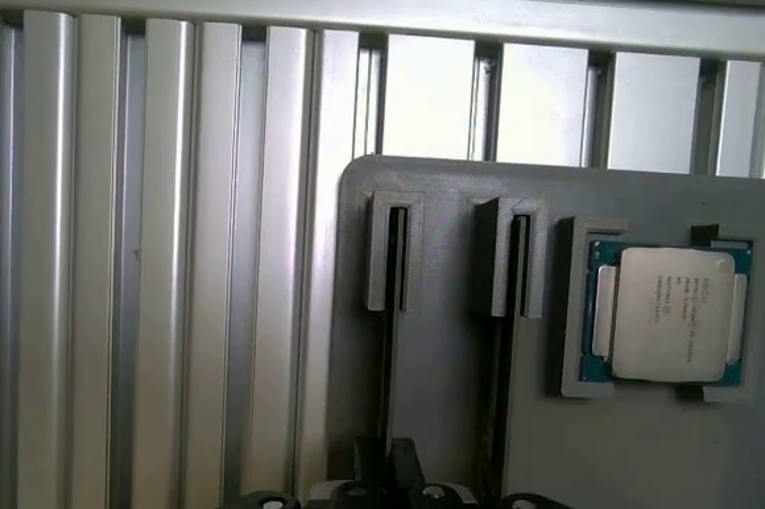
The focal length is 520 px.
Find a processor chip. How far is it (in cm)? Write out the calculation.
Pixel: (673, 318)
Edge pixels: (666, 381), (679, 248)
Span in pixels = sqrt((679 - 666)**2 + (381 - 248)**2) = 134 px
Actual span ~ 4.2 cm
Depth = focal length * actual span / span in pixels = 520 * 4.2 / 134 = 16.3 cm
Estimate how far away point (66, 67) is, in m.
0.173
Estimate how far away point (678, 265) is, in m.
0.161
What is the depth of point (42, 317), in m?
0.177
